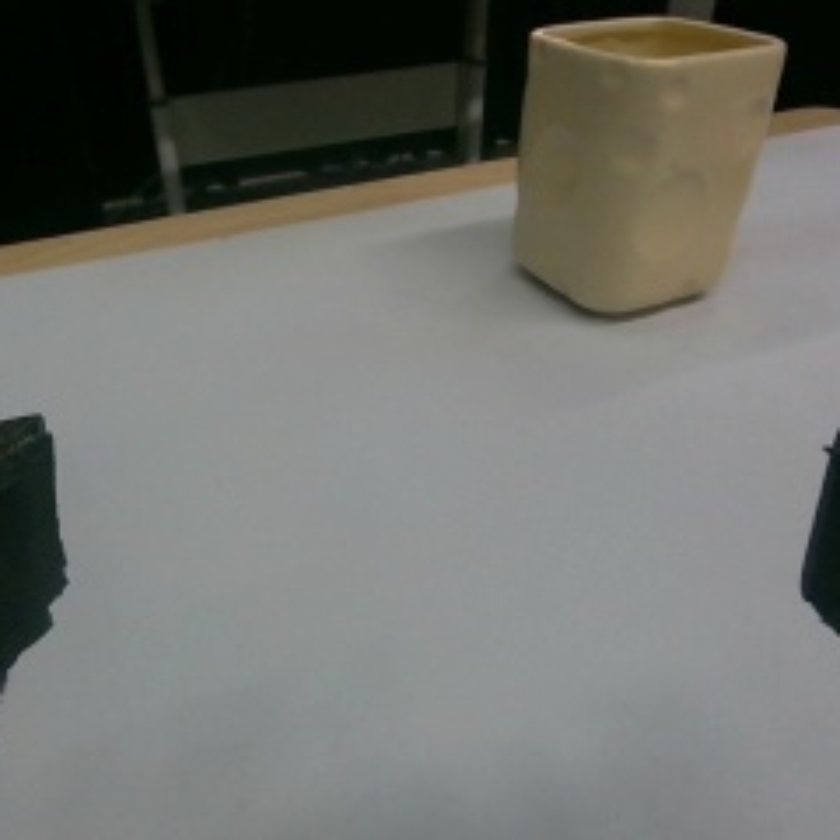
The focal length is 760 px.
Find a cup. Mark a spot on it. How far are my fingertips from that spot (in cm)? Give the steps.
Where the fingertips would meet: at (425, 471), depth: about 11.4 cm
Cup: at (652, 89), depth: about 28.3 cm
Forward = object depth - fingertip depth = 28.3 - 11.4 = 16.9 cm
Right of the fingertips: about 10.0 cm
Down from the fingertips: about -13.2 cm
Total distance = sqrt(forward^2 + right^2 + down^2) = sqrt(16.9^2 + 10.0^2 + (-13.2)^2) = 23.7 cm
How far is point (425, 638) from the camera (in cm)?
21.0
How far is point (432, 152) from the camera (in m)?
1.89
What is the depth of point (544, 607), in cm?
21.7
